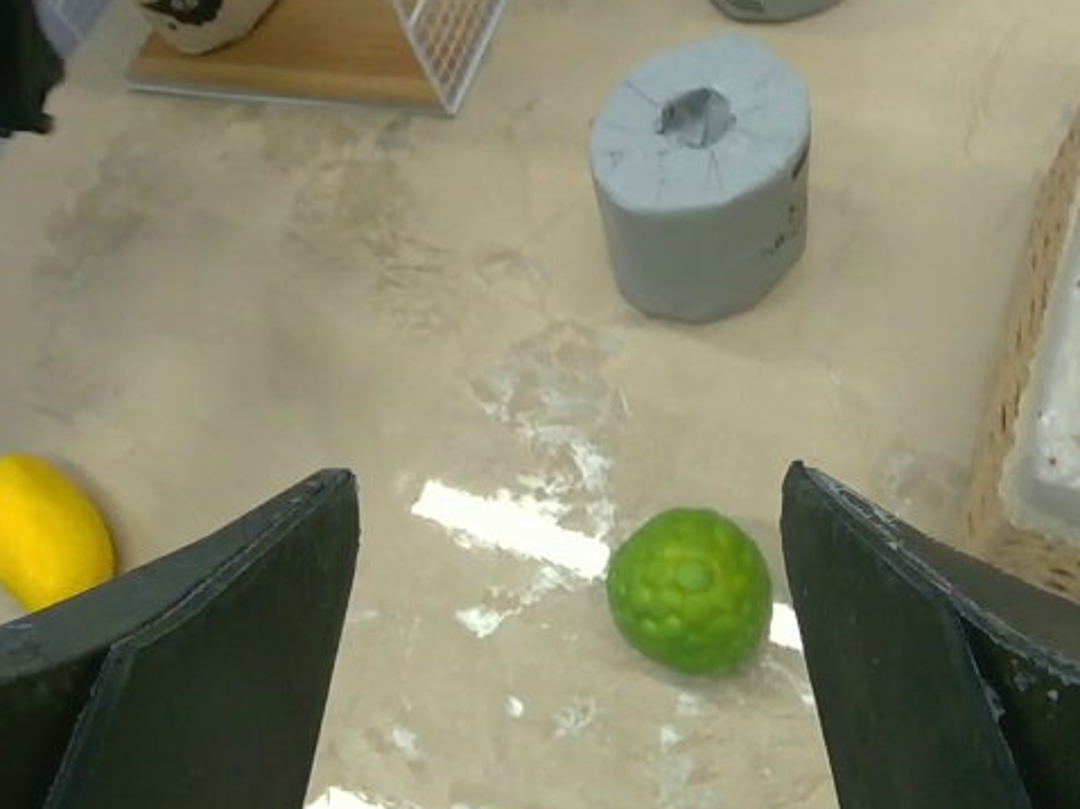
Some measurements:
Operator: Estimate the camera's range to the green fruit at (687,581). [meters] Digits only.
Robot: 0.379
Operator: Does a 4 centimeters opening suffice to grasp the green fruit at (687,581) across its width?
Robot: nope
